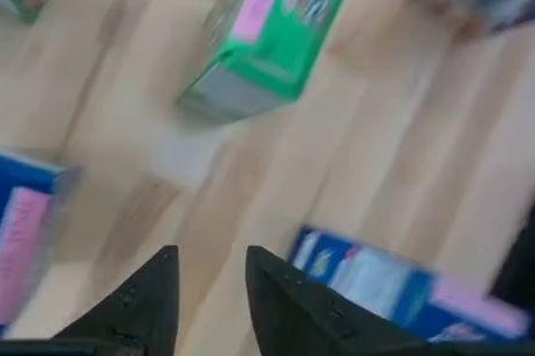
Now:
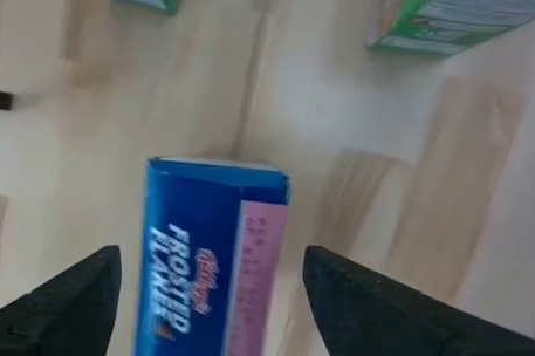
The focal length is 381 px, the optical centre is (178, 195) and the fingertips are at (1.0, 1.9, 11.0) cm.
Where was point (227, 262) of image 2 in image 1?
out of view
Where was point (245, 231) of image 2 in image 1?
[15, 209]
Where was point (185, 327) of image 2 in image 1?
out of view
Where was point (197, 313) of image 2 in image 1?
out of view
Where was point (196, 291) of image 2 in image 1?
out of view
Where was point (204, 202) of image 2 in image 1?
out of view
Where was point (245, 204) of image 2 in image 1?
[19, 189]
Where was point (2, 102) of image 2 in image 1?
out of view
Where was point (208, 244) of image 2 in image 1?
out of view
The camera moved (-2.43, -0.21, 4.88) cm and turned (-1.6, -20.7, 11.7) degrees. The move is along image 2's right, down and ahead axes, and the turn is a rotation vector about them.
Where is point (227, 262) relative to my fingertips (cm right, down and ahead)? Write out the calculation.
Match in image 1: out of view, so can't triangulate
Estimated depth ≈ 10.7 cm
Right of the camera = (x − centre x) × depth ÷ focal length = (227 − 178) × 10.7 ÷ 381 = 1.4 cm
Down from the camera = (y − centre y) × depth ÷ focal length = (262 − 195) × 10.7 ÷ 381 = 1.9 cm
From the fingertips = (right, down, depth) − fingertips = (1.4, 1.9, 10.7) − (1.0, 1.9, 11.0) = (0.4, 0.0, -0.3) cm
Between the fingers? yes
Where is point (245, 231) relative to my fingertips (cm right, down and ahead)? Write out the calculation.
Match in image 1: (15, 209)
Lens distortion: small
Corrected for the turn = (15, 209) rotated by (1.6, 20.7, -11.7) degrees = (165, 214)
Shift in x = 165 − 245 = -80 px
Pixels from centre = 165 − 178 = -13 px
Depth = (focal length × move right − pixels from centre × move ahead) ÷ shift = (381 × (-2.43) − (-13) × 4.88) ÷ (-80) = (-925.83 − (-63.44)) ÷ (-80) = -862.39 ÷ (-80) = 10.8 cm
Right of the camera = (x − centre x) × depth ÷ focal length = (245 − 178) × 10.8 ÷ 381 = 1.9 cm
Down from the camera = (y − centre y) × depth ÷ focal length = (231 − 195) × 10.8 ÷ 381 = 1.0 cm
From the fingertips = (right, down, depth) − fingertips = (1.9, 1.0, 10.8) − (1.0, 1.9, 11.0) = (0.9, -0.9, -0.2) cm
Between the fingers? yes
